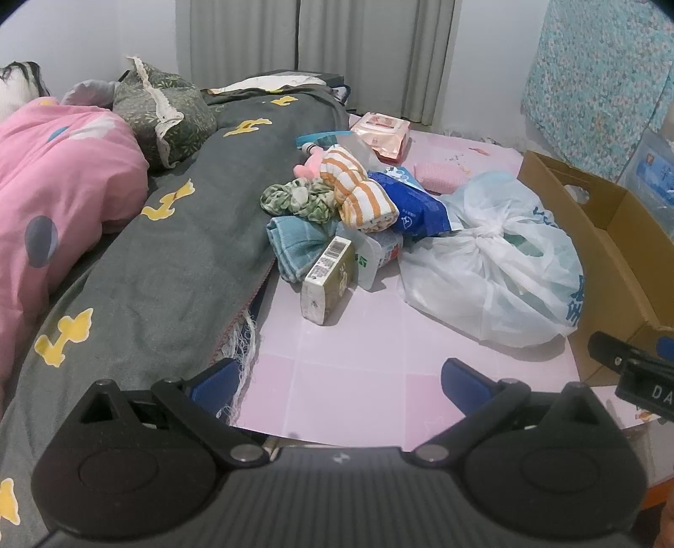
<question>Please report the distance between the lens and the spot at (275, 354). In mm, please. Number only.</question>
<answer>289</answer>
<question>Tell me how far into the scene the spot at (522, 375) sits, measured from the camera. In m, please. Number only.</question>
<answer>0.282</answer>
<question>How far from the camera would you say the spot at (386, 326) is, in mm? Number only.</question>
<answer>324</answer>
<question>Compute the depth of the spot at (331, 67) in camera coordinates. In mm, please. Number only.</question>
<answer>2034</answer>
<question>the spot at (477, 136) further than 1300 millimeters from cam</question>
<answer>Yep.</answer>
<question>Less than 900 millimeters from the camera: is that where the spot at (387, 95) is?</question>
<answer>Nope.</answer>
